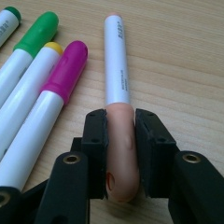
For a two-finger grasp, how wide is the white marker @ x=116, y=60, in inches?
0.5 inches
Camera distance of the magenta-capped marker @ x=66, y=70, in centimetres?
12.8 centimetres
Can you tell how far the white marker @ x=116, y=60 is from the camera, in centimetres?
12.0 centimetres
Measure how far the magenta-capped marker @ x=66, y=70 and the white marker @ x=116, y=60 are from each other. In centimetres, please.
3.2 centimetres
